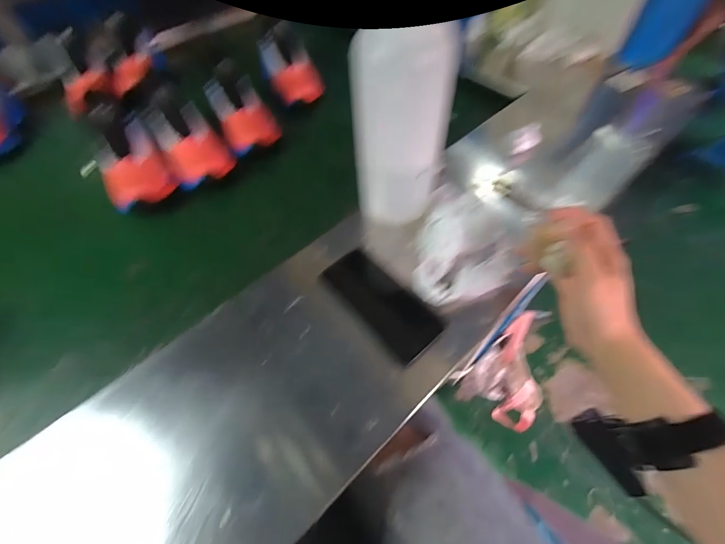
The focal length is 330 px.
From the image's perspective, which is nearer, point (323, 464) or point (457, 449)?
point (323, 464)

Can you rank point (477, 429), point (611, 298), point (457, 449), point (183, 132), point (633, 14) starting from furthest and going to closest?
point (477, 429), point (633, 14), point (183, 132), point (457, 449), point (611, 298)

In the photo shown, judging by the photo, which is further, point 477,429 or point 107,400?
point 477,429

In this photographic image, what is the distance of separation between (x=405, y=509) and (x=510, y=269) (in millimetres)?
287

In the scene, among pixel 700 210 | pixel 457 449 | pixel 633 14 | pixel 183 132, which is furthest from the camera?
pixel 700 210

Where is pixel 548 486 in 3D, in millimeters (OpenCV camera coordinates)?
(506, 585, 895)

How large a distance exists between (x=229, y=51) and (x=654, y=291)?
6.179ft

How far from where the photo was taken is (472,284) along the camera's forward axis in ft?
1.259

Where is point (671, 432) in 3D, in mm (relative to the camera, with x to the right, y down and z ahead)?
(240, 125, 255)

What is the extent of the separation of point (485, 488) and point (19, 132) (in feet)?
3.219

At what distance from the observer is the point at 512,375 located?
843mm

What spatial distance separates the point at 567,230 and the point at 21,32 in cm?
174.3

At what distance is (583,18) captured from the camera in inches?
25.76

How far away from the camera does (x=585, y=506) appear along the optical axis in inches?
33.94

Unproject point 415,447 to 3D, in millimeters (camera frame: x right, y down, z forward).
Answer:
(58, 194, 364)

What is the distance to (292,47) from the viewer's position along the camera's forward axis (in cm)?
67.8

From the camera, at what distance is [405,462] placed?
14.17 inches

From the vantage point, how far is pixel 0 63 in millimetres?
1370

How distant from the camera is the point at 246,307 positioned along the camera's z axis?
1.283 feet

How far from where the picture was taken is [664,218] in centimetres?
143.7

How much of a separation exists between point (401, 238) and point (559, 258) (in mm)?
189

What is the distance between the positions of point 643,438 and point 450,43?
1.250 feet
